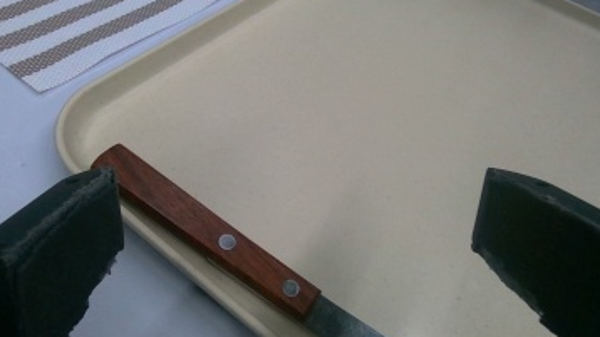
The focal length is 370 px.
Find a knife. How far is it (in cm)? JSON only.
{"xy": [150, 193], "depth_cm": 13.8}
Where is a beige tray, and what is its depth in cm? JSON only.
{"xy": [401, 72], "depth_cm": 22.9}
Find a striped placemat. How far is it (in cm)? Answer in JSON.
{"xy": [54, 10], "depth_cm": 20.7}
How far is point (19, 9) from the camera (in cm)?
20.4
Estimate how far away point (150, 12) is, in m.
0.222
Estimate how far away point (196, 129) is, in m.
0.173
